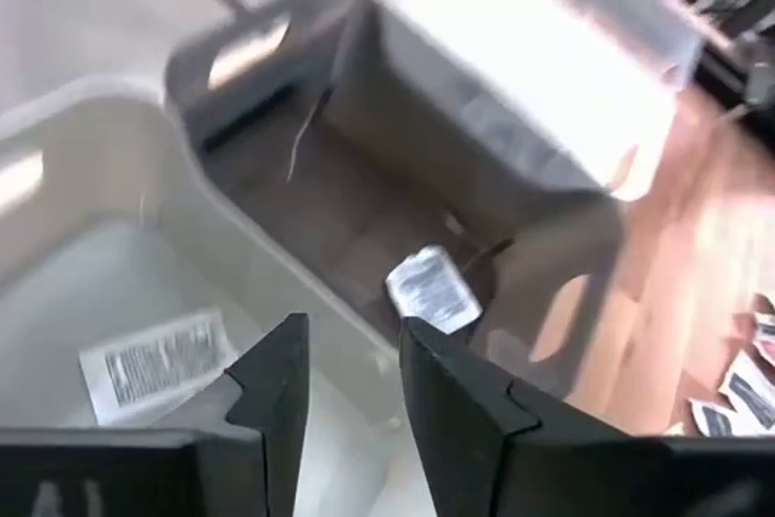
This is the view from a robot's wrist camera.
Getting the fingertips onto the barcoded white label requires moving 3.2 inches to the left, 2.0 inches down and 2.9 inches forward.
